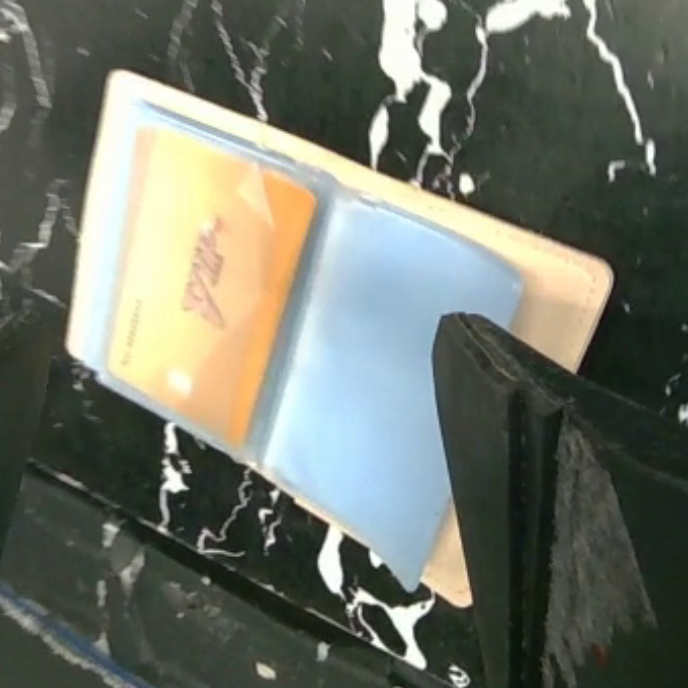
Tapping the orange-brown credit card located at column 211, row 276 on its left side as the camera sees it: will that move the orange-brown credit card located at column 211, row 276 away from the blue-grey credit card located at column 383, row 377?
no
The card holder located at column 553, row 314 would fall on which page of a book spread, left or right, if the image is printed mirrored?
left
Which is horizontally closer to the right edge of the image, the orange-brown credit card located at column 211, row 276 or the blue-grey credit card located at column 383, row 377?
the blue-grey credit card
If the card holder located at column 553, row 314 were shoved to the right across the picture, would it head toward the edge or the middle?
the edge
